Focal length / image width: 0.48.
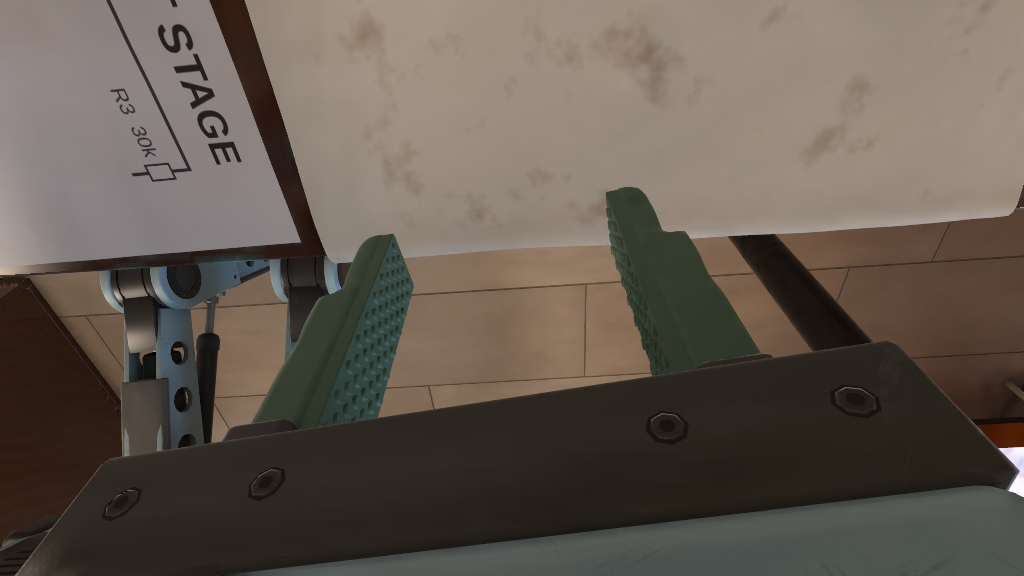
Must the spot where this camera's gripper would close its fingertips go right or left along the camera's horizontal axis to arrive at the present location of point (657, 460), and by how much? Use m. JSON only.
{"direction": "right", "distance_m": 0.018}

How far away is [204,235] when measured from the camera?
1.043 ft

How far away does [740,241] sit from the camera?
0.84 meters

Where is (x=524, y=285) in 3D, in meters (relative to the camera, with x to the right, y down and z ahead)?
(0.031, -0.006, 1.253)

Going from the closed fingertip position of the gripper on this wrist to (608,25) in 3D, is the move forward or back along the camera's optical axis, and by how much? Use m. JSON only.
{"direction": "forward", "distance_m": 0.099}

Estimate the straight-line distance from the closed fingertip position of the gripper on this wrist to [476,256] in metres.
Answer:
1.06

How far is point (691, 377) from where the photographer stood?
6.4 centimetres

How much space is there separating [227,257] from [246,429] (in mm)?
282

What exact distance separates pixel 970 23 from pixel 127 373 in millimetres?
902

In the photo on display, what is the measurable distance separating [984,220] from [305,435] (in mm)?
1571

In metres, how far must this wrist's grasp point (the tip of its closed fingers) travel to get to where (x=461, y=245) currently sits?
0.17

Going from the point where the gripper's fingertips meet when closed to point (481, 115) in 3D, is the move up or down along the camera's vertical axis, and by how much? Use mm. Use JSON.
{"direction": "up", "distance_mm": 81}

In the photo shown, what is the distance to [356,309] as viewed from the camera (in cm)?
11.9

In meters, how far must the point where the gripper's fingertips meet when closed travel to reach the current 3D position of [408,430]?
0.09

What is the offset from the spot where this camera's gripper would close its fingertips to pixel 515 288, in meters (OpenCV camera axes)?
(0.011, 0.015, 1.108)

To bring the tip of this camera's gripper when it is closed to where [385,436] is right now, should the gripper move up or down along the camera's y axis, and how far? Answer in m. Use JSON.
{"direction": "down", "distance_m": 0.034}

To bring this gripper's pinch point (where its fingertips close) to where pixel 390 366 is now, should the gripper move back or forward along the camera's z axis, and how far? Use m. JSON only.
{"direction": "back", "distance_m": 0.023}

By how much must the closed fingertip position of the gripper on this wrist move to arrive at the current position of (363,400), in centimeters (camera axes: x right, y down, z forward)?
(-3.0, 3.9, -4.2)

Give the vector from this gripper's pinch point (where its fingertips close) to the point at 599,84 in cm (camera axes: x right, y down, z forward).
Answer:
(4.9, -9.4, 11.5)

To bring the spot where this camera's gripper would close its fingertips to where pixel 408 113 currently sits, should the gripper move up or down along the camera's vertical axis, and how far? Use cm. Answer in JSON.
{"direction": "up", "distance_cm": 8.1}
